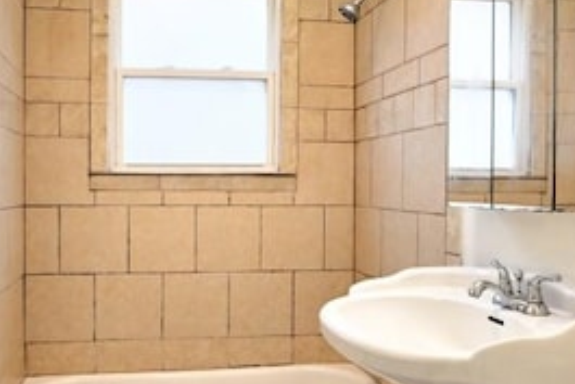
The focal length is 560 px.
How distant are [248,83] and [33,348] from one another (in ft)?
5.00

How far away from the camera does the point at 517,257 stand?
1.63m

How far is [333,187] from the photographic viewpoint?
2.67m

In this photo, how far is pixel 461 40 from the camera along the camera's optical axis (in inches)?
71.3

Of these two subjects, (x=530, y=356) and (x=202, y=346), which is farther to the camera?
(x=202, y=346)

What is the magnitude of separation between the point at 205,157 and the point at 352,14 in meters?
0.91

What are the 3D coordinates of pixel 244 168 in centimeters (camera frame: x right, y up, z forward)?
(-22, 11, 259)

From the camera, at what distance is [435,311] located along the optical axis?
5.29 ft

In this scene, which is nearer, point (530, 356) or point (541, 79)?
point (530, 356)

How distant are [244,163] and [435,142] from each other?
928mm

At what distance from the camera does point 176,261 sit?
8.14 feet

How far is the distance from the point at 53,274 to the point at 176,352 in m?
0.65

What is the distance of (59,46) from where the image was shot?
7.59ft

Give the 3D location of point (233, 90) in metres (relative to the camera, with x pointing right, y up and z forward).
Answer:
(-0.27, 0.47, 2.59)

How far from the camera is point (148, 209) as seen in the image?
8.02 ft

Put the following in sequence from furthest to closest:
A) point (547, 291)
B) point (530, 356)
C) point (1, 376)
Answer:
1. point (1, 376)
2. point (547, 291)
3. point (530, 356)

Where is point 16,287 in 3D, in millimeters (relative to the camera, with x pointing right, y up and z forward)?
(-1112, -388, 2147)

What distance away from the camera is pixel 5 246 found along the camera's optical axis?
196 cm

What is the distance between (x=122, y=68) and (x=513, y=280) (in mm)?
1772

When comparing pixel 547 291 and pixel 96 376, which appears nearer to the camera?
pixel 547 291

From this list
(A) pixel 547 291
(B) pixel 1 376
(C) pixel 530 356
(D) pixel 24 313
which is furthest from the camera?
(D) pixel 24 313

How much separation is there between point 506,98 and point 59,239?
1794 millimetres

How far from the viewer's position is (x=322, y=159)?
2655mm
